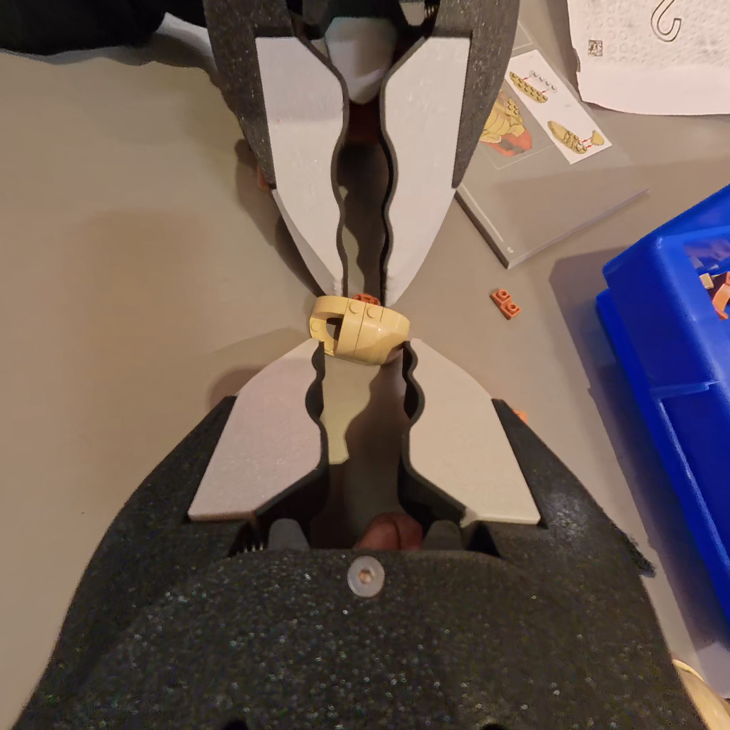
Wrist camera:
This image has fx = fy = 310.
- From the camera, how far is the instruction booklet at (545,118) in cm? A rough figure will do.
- Approximately 20 cm.
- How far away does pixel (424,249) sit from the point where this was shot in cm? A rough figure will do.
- Roughly 13 cm from the viewpoint.
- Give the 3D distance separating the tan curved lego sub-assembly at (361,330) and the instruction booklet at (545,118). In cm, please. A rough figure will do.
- Around 20 cm.
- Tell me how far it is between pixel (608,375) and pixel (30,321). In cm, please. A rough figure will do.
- Around 28 cm.
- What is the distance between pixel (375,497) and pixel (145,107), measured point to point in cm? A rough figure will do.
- Approximately 24 cm.
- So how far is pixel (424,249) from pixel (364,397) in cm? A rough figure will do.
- I'd say 7 cm.
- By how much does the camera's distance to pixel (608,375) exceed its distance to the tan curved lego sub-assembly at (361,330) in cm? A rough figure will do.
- Just about 3 cm.
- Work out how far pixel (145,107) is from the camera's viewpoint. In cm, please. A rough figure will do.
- Estimated at 17 cm.
